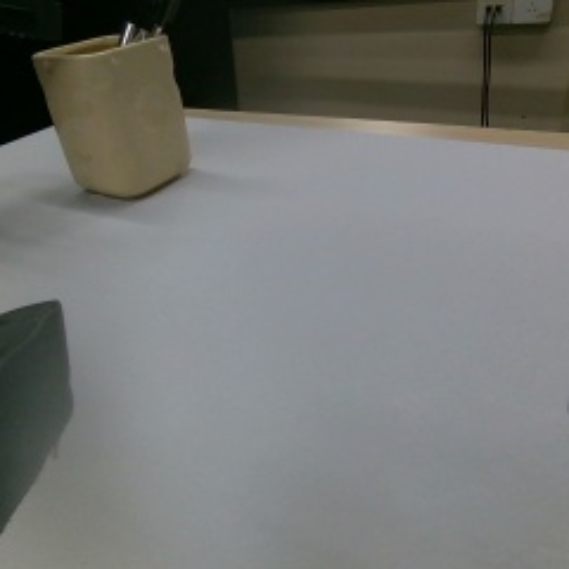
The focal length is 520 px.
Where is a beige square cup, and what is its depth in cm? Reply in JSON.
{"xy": [110, 88], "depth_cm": 35.7}
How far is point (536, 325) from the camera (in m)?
0.224
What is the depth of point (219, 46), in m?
1.345
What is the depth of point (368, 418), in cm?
19.4
